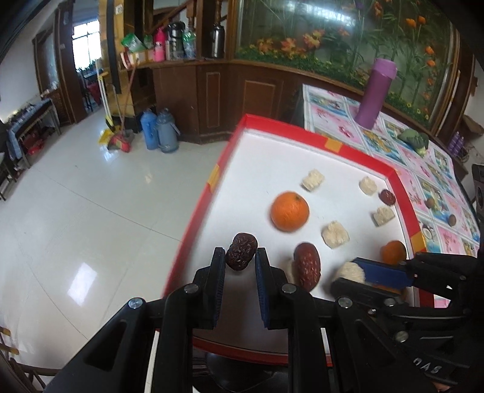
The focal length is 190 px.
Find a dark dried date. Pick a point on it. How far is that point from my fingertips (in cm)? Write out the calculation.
Where the fingertips would meet: at (239, 253), depth ≈ 13.1 cm
Dark dried date: at (241, 253), depth ≈ 11.7 cm
Forward = object depth − fingertip depth = 11.7 − 13.1 = -1.4 cm
Right of the fingertips ≈ 0.1 cm
Down from the fingertips ≈ -0.4 cm
Total distance = √(forward² + right² + down²) = √((-1.4)² + 0.1² + (-0.4)²) = 1.5 cm
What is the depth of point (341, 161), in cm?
25.0
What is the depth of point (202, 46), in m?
1.011
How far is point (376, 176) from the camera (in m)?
0.249
